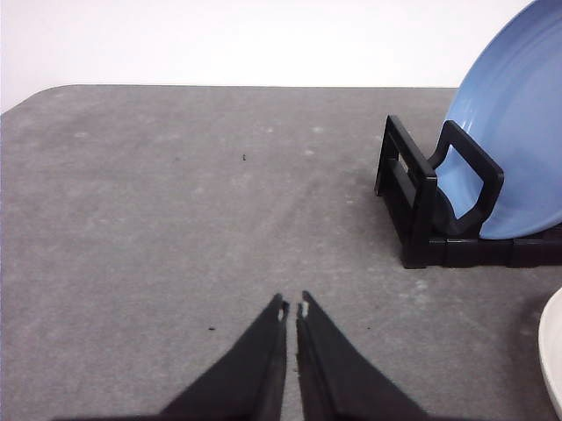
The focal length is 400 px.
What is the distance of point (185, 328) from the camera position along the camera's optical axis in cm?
25.5

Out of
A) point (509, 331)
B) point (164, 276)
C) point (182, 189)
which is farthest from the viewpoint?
point (182, 189)

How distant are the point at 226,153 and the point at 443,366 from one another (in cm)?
33.0

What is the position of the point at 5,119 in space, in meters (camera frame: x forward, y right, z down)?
(0.551, -0.395, -0.125)

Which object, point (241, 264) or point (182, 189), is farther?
point (182, 189)

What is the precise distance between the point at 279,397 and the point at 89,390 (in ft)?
0.55

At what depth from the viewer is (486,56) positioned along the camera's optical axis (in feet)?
1.22

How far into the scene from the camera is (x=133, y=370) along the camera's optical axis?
9.04 inches

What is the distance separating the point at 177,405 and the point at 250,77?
2.227 feet

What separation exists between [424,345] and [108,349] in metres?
0.19

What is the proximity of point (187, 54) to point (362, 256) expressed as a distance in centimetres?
51.6

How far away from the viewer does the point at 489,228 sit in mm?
300

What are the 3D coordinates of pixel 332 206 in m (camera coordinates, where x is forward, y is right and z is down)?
(0.380, 0.038, -0.003)

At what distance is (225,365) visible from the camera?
83 mm

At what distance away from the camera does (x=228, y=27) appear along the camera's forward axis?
650 mm

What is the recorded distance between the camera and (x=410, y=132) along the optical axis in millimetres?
538

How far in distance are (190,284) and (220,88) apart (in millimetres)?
487

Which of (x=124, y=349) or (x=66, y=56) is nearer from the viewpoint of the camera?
(x=124, y=349)

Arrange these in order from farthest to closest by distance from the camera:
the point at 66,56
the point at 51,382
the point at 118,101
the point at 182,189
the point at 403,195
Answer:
the point at 66,56, the point at 118,101, the point at 182,189, the point at 403,195, the point at 51,382

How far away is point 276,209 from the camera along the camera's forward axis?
1.226ft

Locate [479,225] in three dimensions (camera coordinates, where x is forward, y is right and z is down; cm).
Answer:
(29.8, 13.8, 1.2)

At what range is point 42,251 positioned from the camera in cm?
31.7

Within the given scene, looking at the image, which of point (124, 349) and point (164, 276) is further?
point (164, 276)
